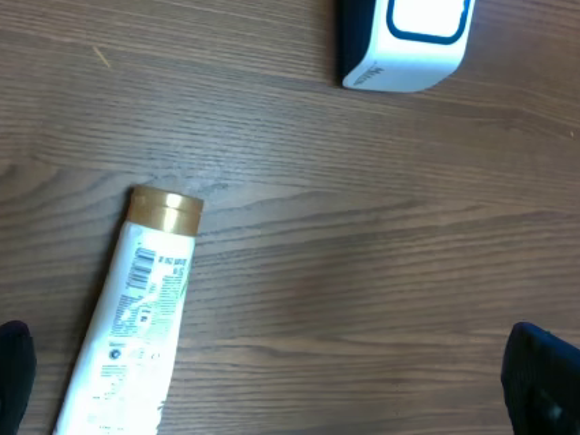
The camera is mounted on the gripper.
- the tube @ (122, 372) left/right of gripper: left
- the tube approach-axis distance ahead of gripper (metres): 0.133
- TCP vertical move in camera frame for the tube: down
